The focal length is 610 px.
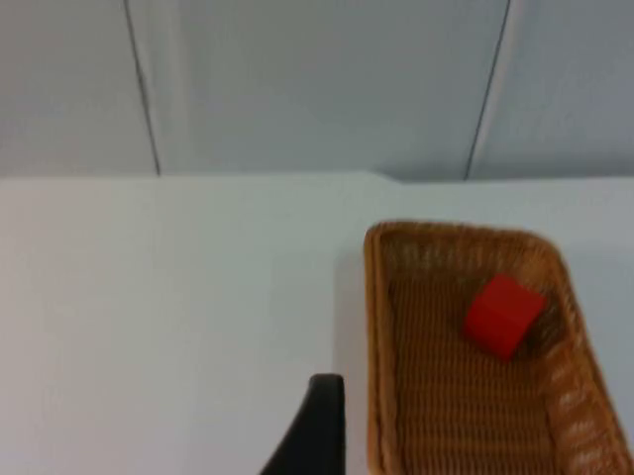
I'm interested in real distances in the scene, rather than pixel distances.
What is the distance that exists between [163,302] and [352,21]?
1.140 ft

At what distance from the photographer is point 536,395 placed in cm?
52.3

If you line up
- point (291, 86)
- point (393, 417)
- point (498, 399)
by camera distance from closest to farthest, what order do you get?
point (393, 417), point (498, 399), point (291, 86)

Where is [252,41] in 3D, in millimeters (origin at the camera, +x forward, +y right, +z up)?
(641, -72, 218)

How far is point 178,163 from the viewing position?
0.739m

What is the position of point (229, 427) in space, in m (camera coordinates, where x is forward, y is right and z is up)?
(0.496, -0.074, -0.145)

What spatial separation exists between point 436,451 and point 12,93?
556 millimetres

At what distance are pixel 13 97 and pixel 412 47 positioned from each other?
0.432 meters

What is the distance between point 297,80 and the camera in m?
0.680

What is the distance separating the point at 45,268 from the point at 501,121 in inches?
21.55

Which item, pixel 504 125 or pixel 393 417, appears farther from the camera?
pixel 504 125

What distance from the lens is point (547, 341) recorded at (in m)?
0.539

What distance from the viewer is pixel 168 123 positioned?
698mm

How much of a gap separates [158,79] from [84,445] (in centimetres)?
38.2

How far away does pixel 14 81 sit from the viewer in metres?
0.641

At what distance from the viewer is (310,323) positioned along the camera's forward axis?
0.581 metres

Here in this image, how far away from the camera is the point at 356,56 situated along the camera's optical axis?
668 millimetres

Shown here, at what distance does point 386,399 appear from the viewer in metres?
0.452

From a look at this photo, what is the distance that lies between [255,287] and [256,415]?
14.6 cm

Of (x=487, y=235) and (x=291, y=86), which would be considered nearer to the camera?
(x=487, y=235)

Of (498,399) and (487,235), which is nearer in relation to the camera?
(498,399)

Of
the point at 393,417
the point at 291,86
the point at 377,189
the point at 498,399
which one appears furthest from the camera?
the point at 377,189

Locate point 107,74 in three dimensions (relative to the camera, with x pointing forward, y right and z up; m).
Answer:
(0.648, -0.226, 0.184)
